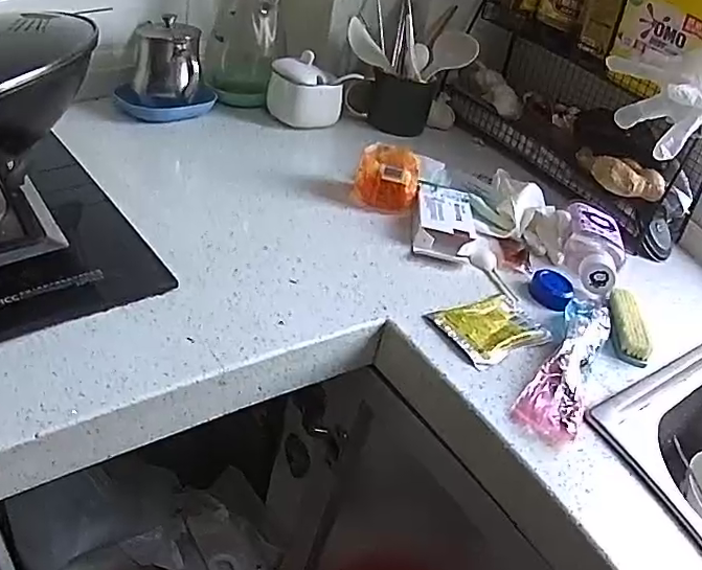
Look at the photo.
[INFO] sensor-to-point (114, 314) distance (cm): 45
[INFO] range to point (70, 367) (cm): 40
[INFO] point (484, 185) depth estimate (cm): 72
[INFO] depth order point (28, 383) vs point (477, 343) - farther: point (477, 343)
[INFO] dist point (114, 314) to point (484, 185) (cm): 44
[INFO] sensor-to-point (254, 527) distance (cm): 81
